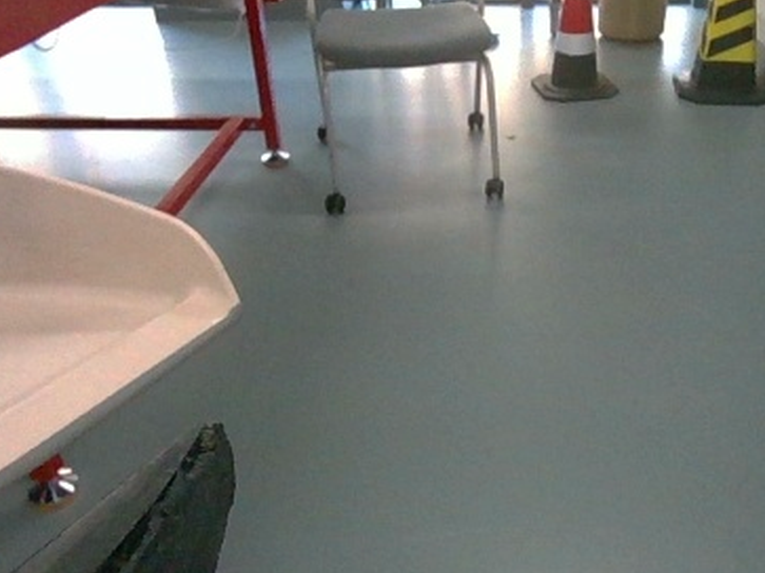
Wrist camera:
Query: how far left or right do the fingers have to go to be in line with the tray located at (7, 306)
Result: I'd say 19.1 cm left.
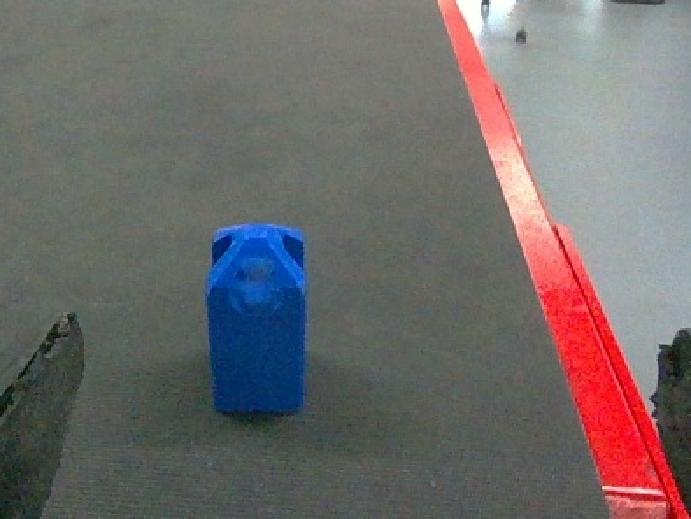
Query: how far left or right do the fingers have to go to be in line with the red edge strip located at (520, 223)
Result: I'd say 14.3 cm right.
